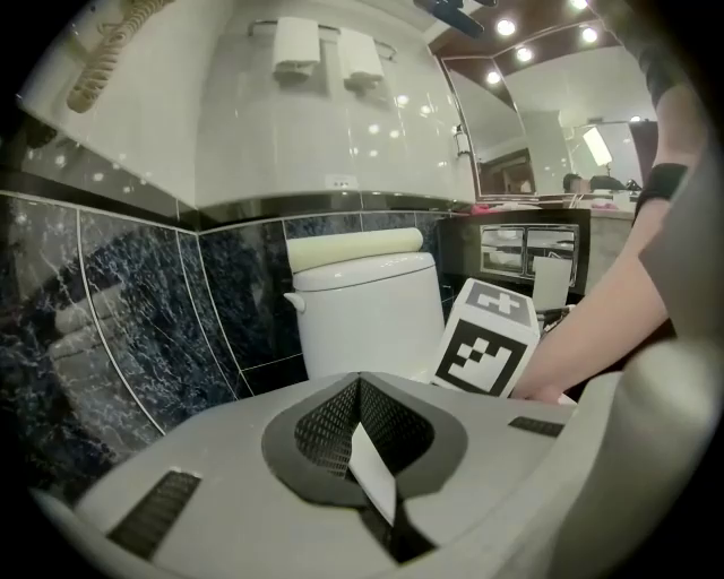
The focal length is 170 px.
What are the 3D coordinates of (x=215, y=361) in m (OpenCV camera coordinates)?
(-0.320, 0.166, 0.298)

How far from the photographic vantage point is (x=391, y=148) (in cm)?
50.5

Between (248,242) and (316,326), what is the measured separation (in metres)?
0.280

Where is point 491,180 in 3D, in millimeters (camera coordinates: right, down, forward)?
(715, -579, 692)

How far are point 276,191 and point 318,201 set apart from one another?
4.59 inches

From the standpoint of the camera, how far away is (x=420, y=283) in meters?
0.388

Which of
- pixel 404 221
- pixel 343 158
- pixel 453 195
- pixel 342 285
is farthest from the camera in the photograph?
pixel 453 195

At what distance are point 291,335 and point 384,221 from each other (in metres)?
0.467

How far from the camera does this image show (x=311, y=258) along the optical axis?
1.311 feet

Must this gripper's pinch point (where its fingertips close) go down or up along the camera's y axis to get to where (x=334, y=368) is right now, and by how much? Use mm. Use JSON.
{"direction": "down", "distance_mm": 121}

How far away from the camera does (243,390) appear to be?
39.8 centimetres

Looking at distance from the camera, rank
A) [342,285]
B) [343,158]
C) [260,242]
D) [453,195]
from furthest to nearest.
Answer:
[453,195] > [343,158] > [260,242] > [342,285]

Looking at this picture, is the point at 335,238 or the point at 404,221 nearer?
the point at 335,238

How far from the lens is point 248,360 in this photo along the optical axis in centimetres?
43.3

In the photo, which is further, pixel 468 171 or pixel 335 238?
pixel 468 171

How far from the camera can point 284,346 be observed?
476 millimetres

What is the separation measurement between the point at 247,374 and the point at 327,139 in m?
0.753

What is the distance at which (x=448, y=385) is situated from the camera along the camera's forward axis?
0.113 m

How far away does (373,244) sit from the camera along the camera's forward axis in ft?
1.552

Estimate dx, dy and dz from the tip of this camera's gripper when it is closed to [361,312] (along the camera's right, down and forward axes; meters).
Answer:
(-0.003, -0.003, 0.226)

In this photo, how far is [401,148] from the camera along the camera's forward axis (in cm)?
51.9

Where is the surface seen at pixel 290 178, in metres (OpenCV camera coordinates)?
(-0.184, -0.295, 0.396)

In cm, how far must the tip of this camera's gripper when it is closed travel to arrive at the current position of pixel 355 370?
27.3

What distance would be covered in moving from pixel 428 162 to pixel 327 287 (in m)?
0.674

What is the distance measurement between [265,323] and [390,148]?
0.708 metres

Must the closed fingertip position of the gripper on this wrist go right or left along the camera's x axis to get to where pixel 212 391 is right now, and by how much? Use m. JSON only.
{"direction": "left", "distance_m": 0.291}

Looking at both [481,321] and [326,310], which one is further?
[326,310]
